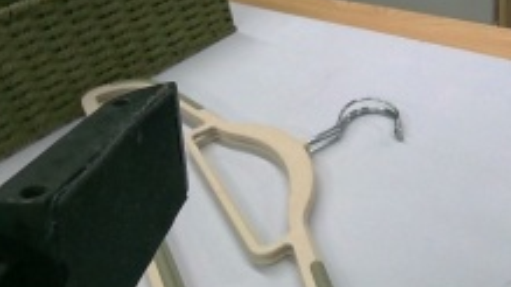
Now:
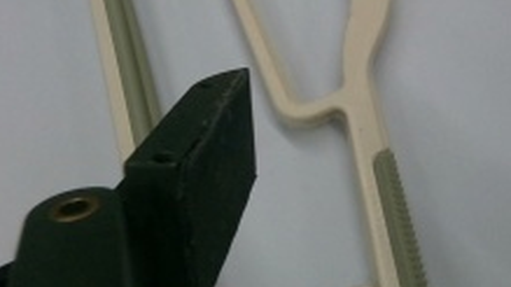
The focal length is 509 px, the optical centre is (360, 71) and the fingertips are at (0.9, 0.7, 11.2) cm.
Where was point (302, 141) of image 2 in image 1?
[268, 272]
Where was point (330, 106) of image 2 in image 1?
[282, 243]
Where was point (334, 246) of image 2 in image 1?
out of view
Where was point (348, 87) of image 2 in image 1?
[292, 231]
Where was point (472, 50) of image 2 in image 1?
[369, 201]
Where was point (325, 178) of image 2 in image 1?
out of view
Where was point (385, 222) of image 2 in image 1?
out of view
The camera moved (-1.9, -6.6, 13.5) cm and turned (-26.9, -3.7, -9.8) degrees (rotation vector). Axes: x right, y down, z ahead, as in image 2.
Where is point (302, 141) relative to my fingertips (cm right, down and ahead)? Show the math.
In image 1: (268, 272)
Lens distortion: small
Corrected for the turn = (268, 272) rotated by (26.9, 3.7, 9.8) degrees = (296, 9)
Parallax in y = 9 - 141 = -132 px
Pixels from centre = 9 - 71 = -62 px
Depth = (focal length * move down - pixels from centre * move ahead) / parallax = (509 * (-6.6) - (-62) * 13.5) / (-132) = (-3359.4 - (-837)) / (-132) = -2522.4 / (-132) = 19.1 cm
Right of the camera = (x - centre x) * depth / focal length = (302 - 360) * 19.1 / 509 = -2.2 cm
Down from the camera = (y - centre y) * depth / focal length = (141 - 71) * 19.1 / 509 = 2.6 cm
Offset = (right, down, depth) - fingertips = (-2.2, 2.6, 19.1) - (0.9, 0.7, 11.2) = (-3.1, 1.9, 7.9) cm
Between the fingers? no
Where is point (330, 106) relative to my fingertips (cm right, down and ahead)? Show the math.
In image 1: (282, 243)
Lens distortion: small
Corrected for the turn = (282, 243) rotated by (26.9, 3.7, 9.8) degrees = (311, -14)
Parallax in y = -14 - 106 = -120 px
Pixels from centre = -14 - 71 = -85 px
Depth = (focal length * move down - pixels from centre * move ahead) / parallax = (509 * (-6.6) - (-85) * 13.5) / (-120) = (-3359.4 - (-1147.5)) / (-120) = -2211.9 / (-120) = 18.4 cm
Right of the camera = (x - centre x) * depth / focal length = (330 - 360) * 18.4 / 509 = -1.1 cm
Down from the camera = (y - centre y) * depth / focal length = (106 - 71) * 18.4 / 509 = 1.3 cm
Offset = (right, down, depth) - fingertips = (-1.1, 1.3, 18.4) - (0.9, 0.7, 11.2) = (-2.0, 0.6, 7.2) cm
Between the fingers? no
